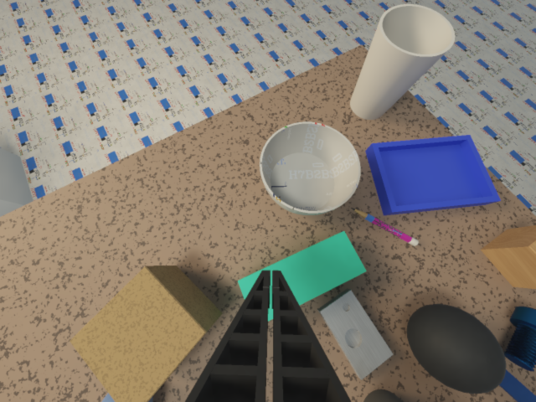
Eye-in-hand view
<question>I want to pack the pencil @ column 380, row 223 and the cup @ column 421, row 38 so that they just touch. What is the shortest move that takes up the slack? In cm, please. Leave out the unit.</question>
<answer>14</answer>
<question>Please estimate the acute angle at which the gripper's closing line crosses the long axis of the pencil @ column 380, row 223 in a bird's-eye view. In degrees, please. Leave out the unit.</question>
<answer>30</answer>
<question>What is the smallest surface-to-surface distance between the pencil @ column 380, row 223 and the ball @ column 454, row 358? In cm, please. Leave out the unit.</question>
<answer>6</answer>
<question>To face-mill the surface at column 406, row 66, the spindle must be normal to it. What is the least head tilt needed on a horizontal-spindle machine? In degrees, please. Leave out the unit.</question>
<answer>7</answer>
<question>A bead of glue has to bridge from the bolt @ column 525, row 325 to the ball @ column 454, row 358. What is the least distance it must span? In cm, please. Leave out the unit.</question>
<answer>4</answer>
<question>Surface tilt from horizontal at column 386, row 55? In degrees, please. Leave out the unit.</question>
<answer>84</answer>
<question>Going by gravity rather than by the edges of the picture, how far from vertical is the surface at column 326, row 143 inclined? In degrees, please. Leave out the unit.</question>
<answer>13</answer>
